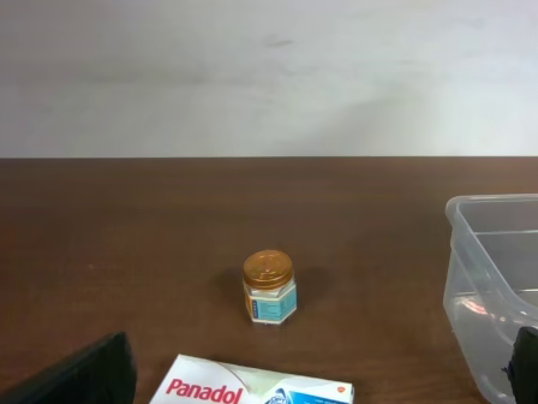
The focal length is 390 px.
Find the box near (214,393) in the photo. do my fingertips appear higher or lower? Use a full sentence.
The fingertips are higher in the photo.
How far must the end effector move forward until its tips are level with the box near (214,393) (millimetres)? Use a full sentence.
Looking down the gripper's axis, the fingertips are behind the box near (214,393) by 94 mm.
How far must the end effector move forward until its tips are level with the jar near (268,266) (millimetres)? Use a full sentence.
Looking down the gripper's axis, the fingertips are behind the jar near (268,266) by 188 mm.
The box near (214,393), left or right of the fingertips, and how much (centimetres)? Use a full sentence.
Lining my fingers up with the box near (214,393) takes a sideways move of 7 cm to the left.
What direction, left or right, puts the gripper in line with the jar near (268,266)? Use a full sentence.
Relative to the end effector, the jar near (268,266) falls on the left.
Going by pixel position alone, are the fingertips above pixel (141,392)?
Yes.
